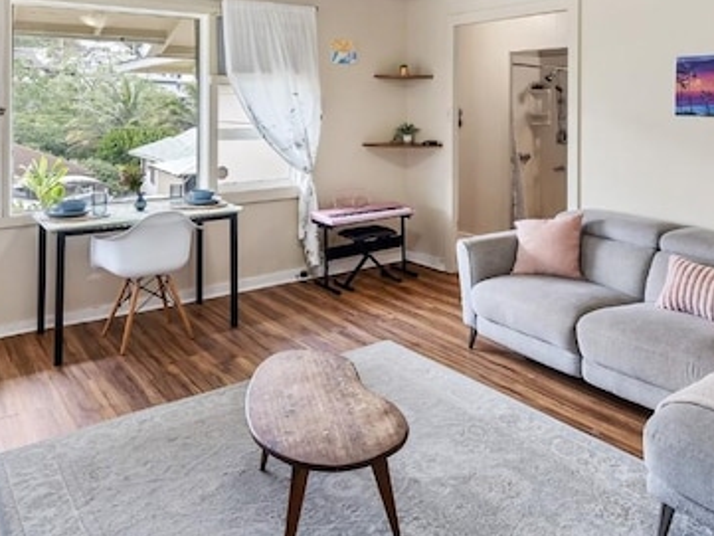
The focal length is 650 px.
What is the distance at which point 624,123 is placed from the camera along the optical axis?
13.4ft

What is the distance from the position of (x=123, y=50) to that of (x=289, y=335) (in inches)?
94.6

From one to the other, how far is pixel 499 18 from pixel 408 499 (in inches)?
150

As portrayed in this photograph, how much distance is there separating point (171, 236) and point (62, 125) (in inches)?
50.4

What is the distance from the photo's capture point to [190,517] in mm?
2454

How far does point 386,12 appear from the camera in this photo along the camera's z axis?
5708mm

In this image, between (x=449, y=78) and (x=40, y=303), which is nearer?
(x=40, y=303)

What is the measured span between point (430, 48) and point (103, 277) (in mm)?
3245

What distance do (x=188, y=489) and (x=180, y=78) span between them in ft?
11.1

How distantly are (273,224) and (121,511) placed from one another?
10.6 feet

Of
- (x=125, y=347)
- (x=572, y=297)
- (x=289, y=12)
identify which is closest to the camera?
(x=572, y=297)

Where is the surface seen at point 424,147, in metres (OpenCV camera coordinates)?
(0.61, -1.09, 5.78)

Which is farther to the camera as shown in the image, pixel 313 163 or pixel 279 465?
pixel 313 163

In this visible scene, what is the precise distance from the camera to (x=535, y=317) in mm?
3434

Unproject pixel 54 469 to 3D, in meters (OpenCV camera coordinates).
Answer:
(-1.20, 0.80, 2.81)

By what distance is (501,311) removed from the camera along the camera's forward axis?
12.0ft

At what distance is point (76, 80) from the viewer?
462cm

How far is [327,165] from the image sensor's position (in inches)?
224

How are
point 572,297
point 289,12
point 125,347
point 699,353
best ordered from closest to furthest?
1. point 699,353
2. point 572,297
3. point 125,347
4. point 289,12

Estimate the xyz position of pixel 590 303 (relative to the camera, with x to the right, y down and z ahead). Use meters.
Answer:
(1.23, 0.18, 3.35)

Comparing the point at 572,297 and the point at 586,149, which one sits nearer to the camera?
the point at 572,297

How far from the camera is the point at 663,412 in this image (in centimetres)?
215

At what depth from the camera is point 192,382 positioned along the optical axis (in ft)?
11.9
